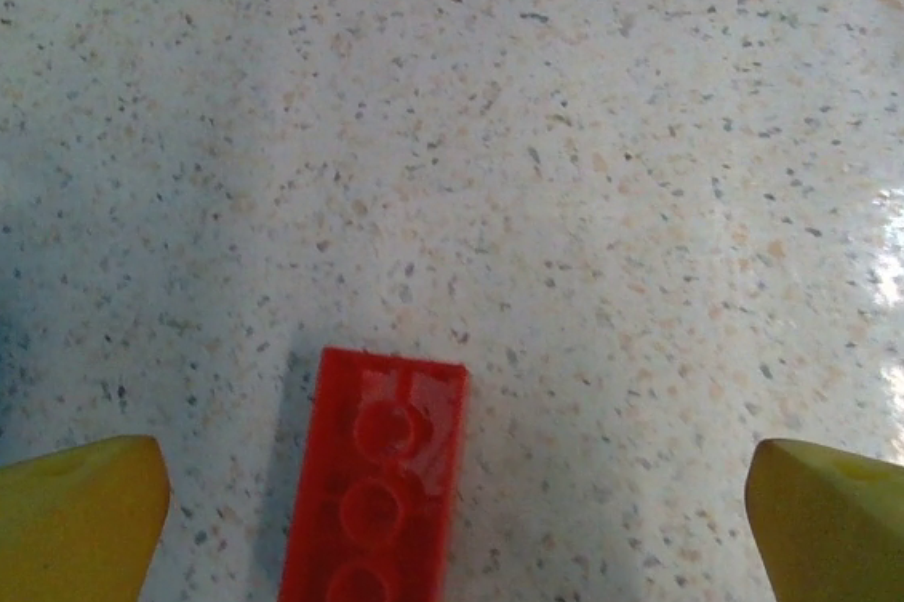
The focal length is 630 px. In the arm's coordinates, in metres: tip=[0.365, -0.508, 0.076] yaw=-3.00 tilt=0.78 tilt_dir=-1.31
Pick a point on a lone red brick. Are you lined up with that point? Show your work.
Lone red brick: pixel (372, 498)
Going straight down, the gripper lands at: (482, 457)
Error right in the picture ≈ -0.021 m
Error up in the picture ≈ -0.007 m
Picture right, in the arm's axes = (cos(yaw), sin(yaw)) = (cos(-3.00), sin(-3.00)) = (-0.990, -0.141)
Picture up, in the arm's axes = (-sin(yaw), cos(yaw)) = (0.141, -0.990)
Move = error right · picture right + error up · picture up = -0.021 · (-0.990, -0.141) + (-0.007) · (0.141, -0.990) = (0.020, 0.010) m
Goal = tip + move = (0.365, -0.508) + (0.020, 0.010) = (0.385, -0.498) m
Distance to move = √(0.020² + 0.010²) = 0.022 m
Lined up (within 0.02 m)? 0.022 ≥ 0.02, so no
